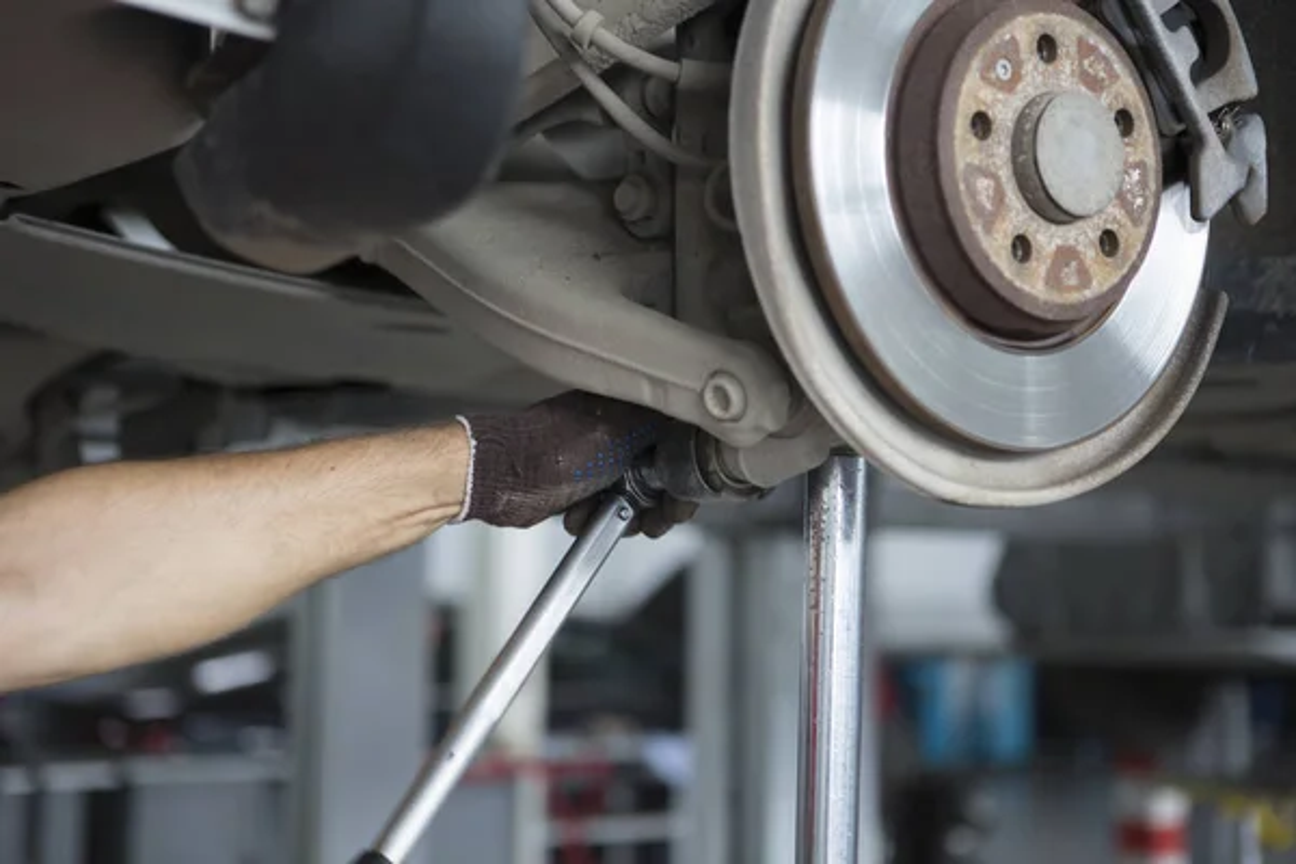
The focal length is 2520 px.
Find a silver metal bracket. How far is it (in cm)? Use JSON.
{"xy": [586, 309], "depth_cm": 139.3}
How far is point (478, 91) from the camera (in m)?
1.11
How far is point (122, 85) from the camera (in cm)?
124.1
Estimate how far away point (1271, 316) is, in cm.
167.6
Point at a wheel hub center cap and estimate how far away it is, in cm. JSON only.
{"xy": [1068, 156], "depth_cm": 130.4}
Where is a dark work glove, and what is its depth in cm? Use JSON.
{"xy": [560, 463], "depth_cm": 144.0}
